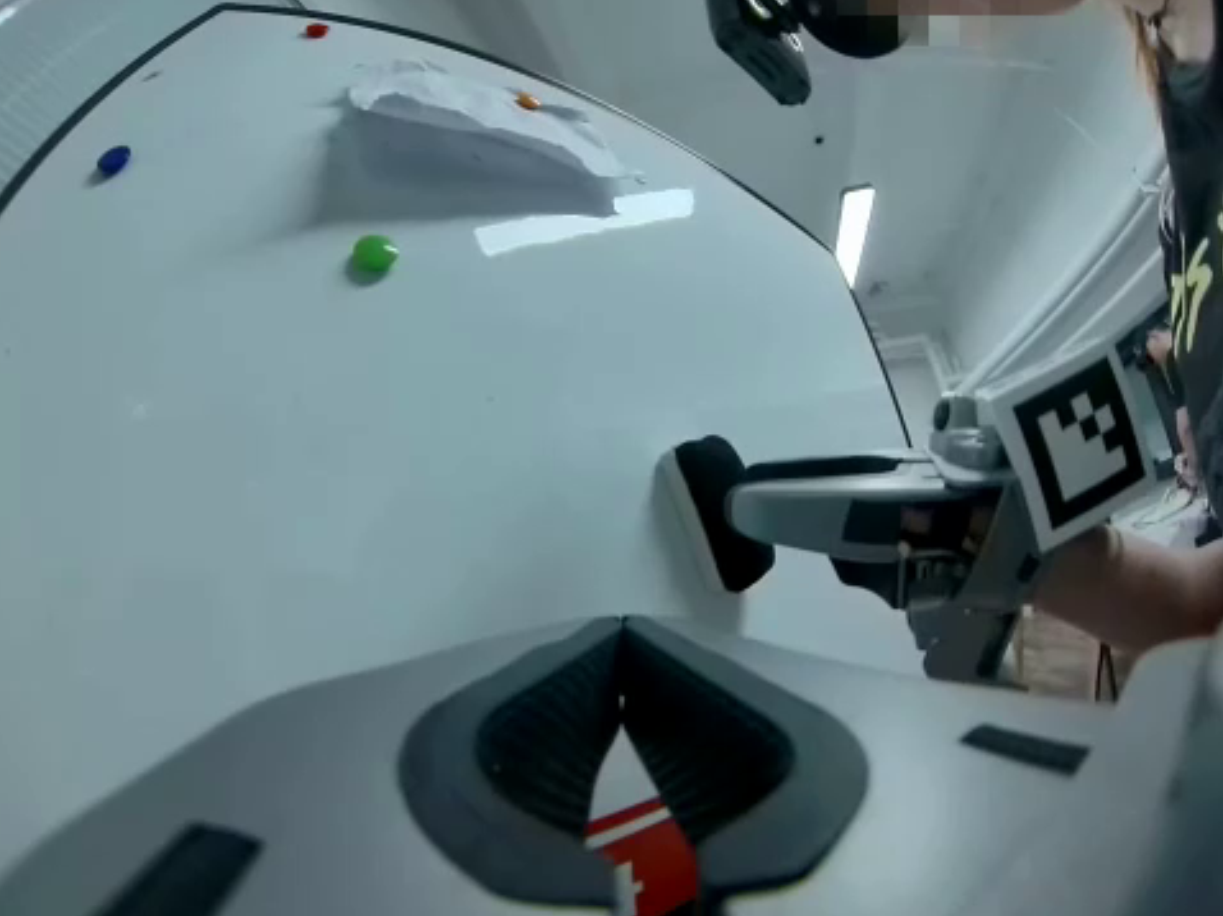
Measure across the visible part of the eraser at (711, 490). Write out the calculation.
Real size: about 11.0 cm
Opposite edges: (688, 440), (754, 584)
Size in pixels = sqrt((754 - 688)^2 + (584 - 440)^2) = 158 px
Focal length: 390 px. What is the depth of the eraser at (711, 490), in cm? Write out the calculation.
Distance from the camera = focal length * real size / size in pixels = 390 * 11.0 / 158 = 27.2 cm
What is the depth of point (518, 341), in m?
0.257
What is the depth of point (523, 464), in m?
0.226
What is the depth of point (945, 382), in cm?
297.6
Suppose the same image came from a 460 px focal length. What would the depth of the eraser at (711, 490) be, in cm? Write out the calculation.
Distance from the camera = focal length * real size / size in pixels = 460 * 11.0 / 158 = 32.0 cm
